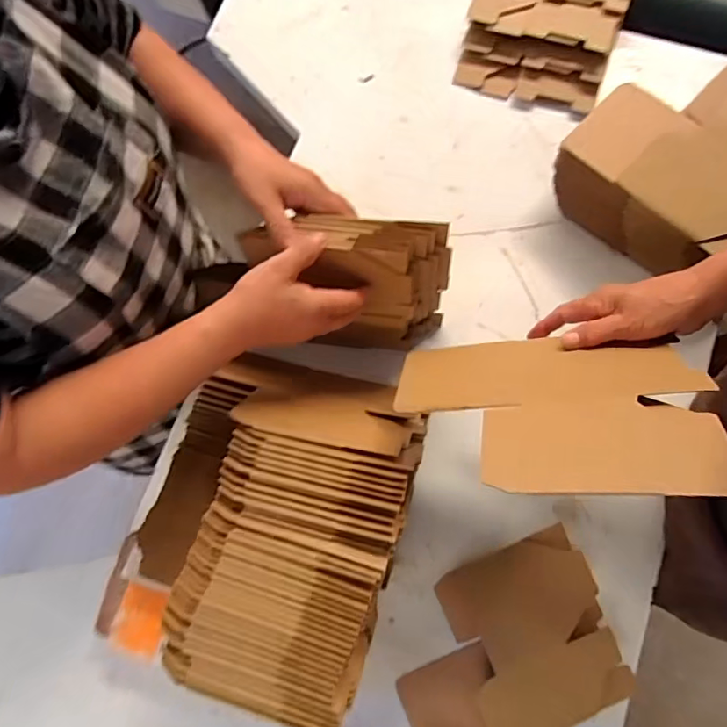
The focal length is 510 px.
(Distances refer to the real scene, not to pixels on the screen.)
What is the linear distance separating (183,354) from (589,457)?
0.322 meters

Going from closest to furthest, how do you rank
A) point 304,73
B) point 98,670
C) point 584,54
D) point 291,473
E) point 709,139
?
point 291,473 < point 709,139 < point 98,670 < point 584,54 < point 304,73

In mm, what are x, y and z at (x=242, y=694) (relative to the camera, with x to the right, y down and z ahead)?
(-98, 275, 430)

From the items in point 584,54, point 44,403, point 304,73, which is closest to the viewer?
point 44,403

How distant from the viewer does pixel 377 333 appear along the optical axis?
2.055 ft

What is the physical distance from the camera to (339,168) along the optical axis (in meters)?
0.724

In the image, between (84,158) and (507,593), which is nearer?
(84,158)

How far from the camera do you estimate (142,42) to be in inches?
21.12

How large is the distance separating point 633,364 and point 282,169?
14.14 inches

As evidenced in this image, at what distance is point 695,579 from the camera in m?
0.479

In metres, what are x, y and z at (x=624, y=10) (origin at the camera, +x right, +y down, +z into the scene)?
(0.366, -0.491, 0.693)

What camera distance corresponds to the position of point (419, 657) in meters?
0.567

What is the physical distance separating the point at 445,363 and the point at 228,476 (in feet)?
0.722

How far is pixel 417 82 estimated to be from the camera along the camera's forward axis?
75.3 cm

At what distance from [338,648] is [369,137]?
0.643 meters

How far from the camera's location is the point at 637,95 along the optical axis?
59.8 cm

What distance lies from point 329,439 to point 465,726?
0.365m

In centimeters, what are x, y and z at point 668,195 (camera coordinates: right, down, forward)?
(34.5, -18.9, 55.1)

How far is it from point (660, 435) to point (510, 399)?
111mm

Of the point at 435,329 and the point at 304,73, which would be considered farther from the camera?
the point at 304,73

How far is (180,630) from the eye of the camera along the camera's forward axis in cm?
44.8

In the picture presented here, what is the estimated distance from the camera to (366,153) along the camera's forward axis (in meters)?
0.733

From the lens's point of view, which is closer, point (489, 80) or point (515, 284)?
point (515, 284)
